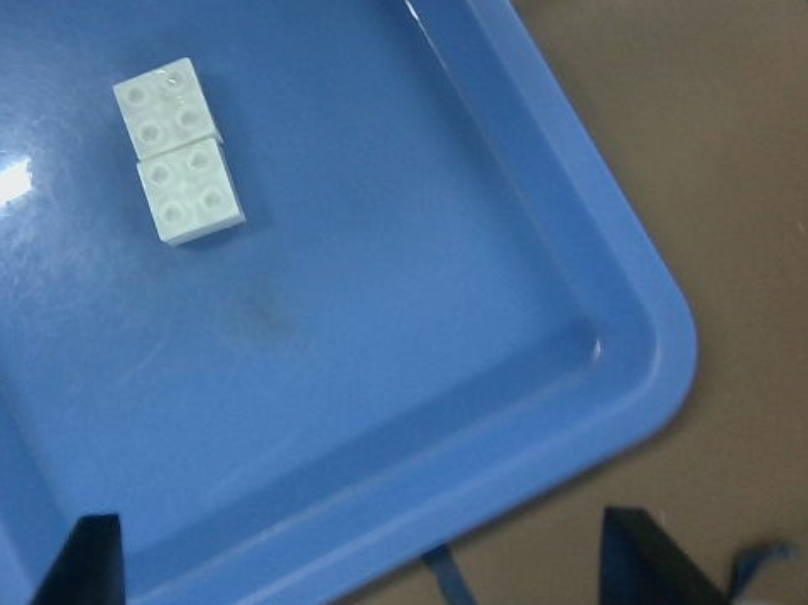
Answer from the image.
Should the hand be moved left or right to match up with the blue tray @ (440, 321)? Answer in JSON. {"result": "right"}
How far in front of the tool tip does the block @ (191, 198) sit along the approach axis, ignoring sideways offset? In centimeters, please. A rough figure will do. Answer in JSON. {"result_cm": 15}
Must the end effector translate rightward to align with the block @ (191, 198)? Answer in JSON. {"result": false}
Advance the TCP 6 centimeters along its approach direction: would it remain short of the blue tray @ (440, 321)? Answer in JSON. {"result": true}
